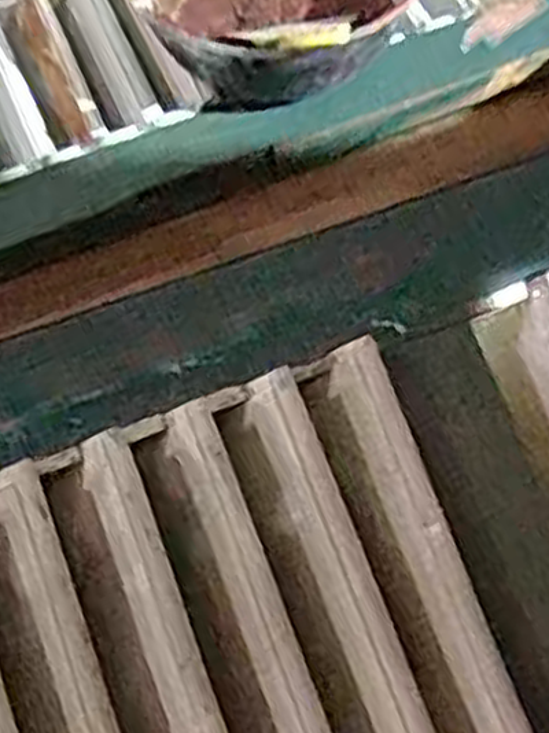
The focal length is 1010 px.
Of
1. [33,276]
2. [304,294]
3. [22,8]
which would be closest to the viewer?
[304,294]

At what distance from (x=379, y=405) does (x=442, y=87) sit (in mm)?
329

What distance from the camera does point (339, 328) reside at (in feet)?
1.61

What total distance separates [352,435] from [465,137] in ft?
1.09

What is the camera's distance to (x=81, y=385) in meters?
0.48

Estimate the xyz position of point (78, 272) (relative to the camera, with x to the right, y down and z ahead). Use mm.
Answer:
(-133, -64, 689)

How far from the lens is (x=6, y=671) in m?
0.45

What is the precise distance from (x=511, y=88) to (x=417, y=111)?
0.08 meters

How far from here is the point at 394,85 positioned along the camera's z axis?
705 mm

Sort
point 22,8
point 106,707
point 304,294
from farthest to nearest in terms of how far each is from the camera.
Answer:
point 22,8 → point 304,294 → point 106,707

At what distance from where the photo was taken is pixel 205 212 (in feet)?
2.27

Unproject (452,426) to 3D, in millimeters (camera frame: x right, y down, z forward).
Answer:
(87, 29, 489)

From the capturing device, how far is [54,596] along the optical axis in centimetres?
44.9

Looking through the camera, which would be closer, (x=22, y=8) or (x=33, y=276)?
(x=33, y=276)

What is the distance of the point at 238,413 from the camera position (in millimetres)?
477

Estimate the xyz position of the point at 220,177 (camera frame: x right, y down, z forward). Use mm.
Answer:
(-37, -129, 685)

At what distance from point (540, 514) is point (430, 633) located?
3.10 inches

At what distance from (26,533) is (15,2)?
0.47 metres

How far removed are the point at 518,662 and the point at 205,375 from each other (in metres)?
0.20

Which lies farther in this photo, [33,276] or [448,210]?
[33,276]

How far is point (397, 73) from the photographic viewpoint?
0.71m

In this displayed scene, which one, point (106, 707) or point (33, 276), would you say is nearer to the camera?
point (106, 707)

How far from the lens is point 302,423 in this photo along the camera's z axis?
47.6 centimetres
